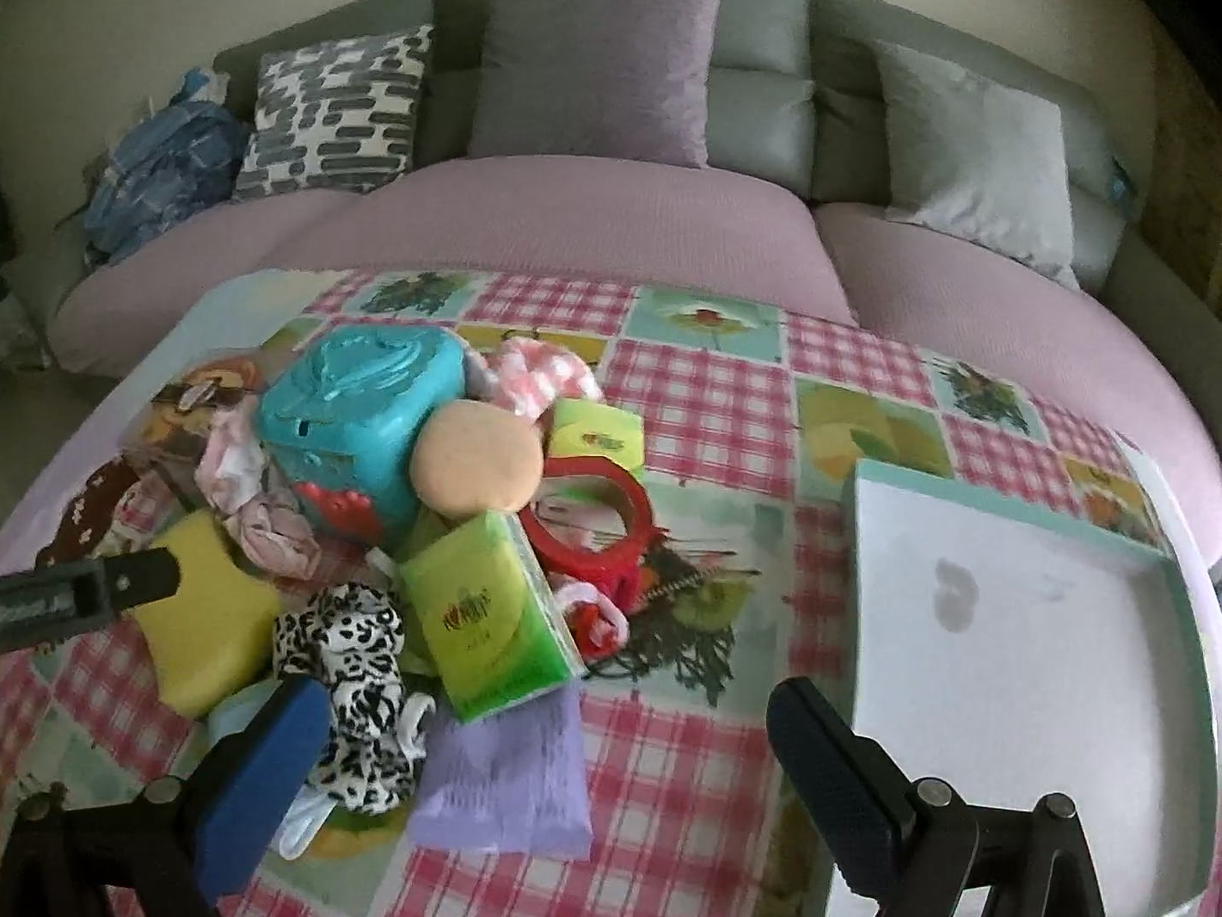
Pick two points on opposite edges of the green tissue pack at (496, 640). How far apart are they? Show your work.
Real size ≈ 6.3 cm
Edge pixels: (449, 532), (523, 701)
Size in the image = √((523 − 449)² + (701 − 532)²) = 184 px
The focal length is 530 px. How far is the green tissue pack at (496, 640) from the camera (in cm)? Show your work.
Depth = focal length × real size ÷ size in the image = 530 × 6.3 ÷ 184 = 18.1 cm
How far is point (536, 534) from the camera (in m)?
0.197
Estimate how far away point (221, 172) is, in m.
0.879
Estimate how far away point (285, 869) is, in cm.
15.7
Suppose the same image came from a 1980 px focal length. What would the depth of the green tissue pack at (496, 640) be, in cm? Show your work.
Depth = focal length × real size ÷ size in the image = 1980 × 6.3 ÷ 184 = 67.8 cm
